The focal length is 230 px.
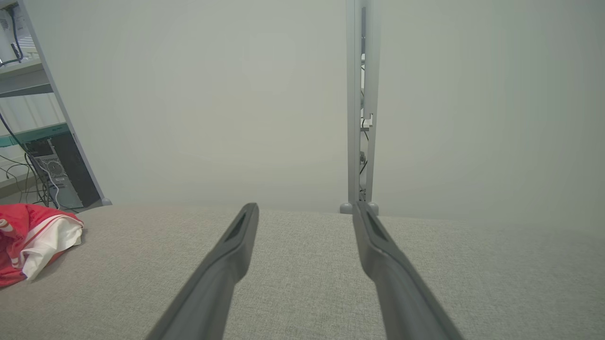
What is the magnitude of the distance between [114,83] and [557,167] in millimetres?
1273

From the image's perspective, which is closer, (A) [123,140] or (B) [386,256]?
(B) [386,256]

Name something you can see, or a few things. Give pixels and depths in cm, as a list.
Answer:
- computer tower (57, 177): 116.7 cm

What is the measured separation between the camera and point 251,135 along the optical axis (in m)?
0.701

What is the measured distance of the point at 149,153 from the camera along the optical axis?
796mm

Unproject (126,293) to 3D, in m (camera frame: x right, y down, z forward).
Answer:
(-0.205, 0.148, 0.268)

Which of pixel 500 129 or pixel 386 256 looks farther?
pixel 500 129

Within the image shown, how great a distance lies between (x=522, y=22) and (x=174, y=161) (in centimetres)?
99.8

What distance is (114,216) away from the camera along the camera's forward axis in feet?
1.594

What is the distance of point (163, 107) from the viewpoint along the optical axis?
0.724 meters

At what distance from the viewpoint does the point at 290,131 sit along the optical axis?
674 millimetres

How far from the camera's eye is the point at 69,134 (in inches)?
45.65

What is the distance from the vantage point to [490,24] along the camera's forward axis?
491 millimetres

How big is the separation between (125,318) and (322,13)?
2.170 feet

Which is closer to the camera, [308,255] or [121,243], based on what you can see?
[308,255]

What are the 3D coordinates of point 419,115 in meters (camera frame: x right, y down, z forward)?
(0.301, -0.136, 0.594)

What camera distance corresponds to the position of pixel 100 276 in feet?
0.985

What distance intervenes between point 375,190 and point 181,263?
21.48 inches
